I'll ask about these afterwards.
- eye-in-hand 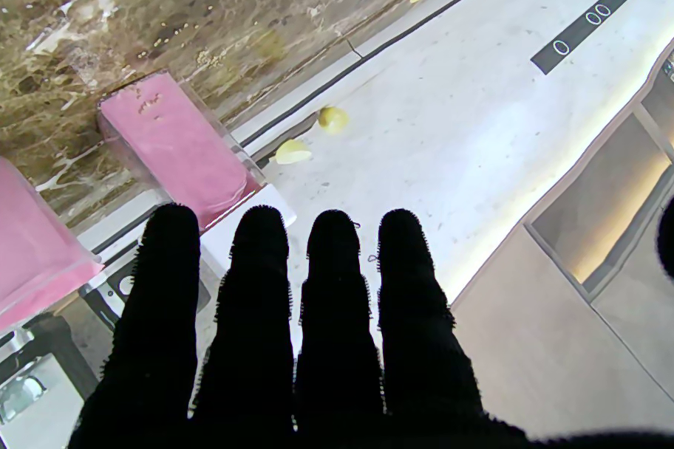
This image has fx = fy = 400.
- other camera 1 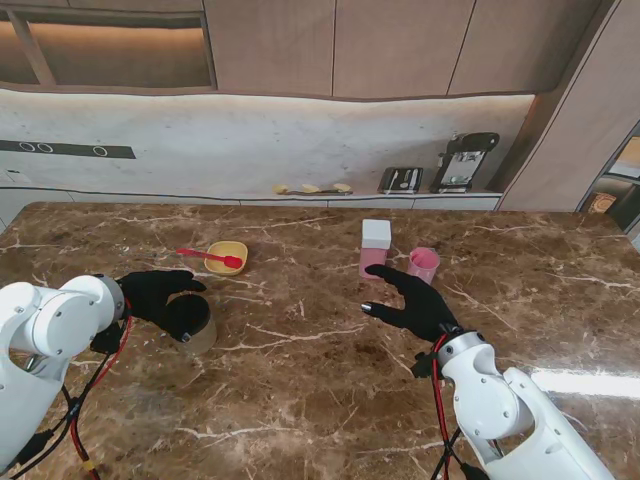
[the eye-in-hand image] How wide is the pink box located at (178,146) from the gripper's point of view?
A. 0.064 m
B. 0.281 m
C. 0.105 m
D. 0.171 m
A
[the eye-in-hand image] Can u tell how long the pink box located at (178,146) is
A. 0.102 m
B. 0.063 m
A
